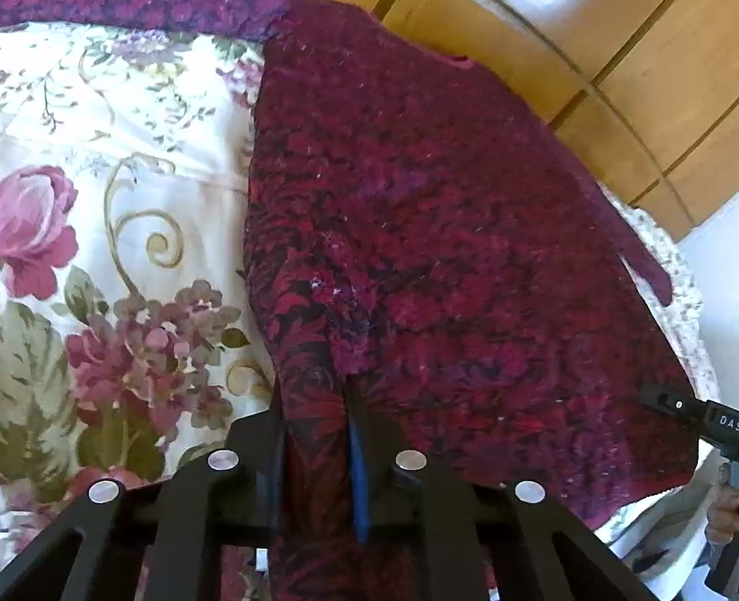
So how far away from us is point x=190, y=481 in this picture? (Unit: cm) Around 6.4 cm
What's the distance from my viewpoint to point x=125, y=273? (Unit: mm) Around 119 mm
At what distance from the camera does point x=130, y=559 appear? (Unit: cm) Around 5.0 cm
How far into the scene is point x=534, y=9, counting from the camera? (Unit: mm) Around 421 mm
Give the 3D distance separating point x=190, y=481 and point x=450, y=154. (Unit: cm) Around 25.9 cm
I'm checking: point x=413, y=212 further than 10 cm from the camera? Yes
